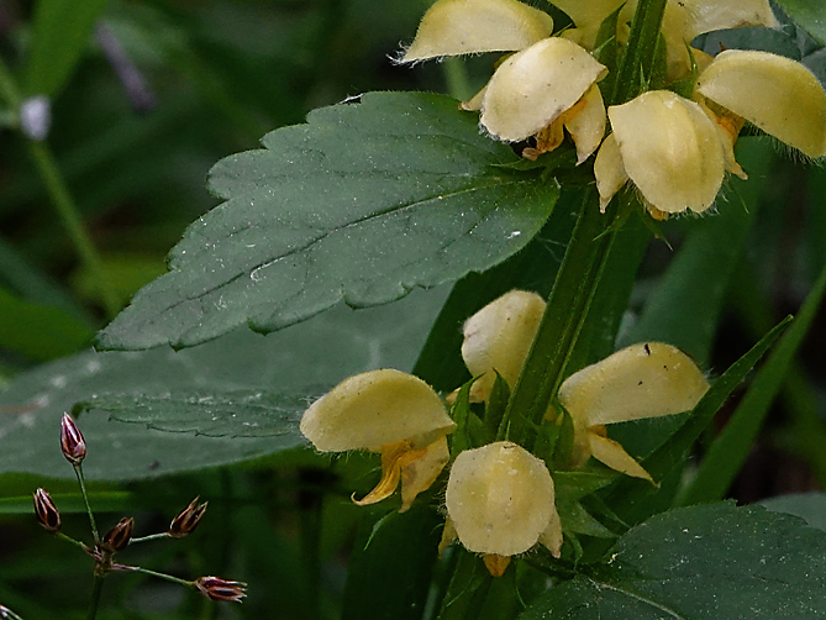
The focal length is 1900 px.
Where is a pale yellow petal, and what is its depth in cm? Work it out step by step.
Location: (477, 26)
Endpoints: (416, 33), (550, 16)
Span in pixels = √((550 - 416)² + (33 - 16)²) = 135 px
Actual span ≈ 1.2 cm
Depth = focal length · actual span / span in pixels = 1900 · 1.2 / 135 = 16.9 cm
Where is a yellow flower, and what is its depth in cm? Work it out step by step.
Location: (384, 429)
Endpoints: (322, 397), (447, 463)
Span in pixels = √((447 - 322)² + (463 - 397)²) = 141 px
Actual span ≈ 1.3 cm
Depth = focal length · actual span / span in pixels = 1900 · 1.3 / 141 = 17.5 cm
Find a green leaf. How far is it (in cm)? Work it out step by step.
Location: (338, 222)
Endpoints: (98, 341), (516, 156)
Span in pixels = √((516 - 98)² + (341 - 156)²) = 457 px
Actual span ≈ 3.8 cm
Depth = focal length · actual span / span in pixels = 1900 · 3.8 / 457 = 15.8 cm
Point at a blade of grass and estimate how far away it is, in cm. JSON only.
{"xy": [753, 405], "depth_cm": 21.3}
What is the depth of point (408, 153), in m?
0.166
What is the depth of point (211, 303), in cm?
15.3
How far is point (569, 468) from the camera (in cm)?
18.2
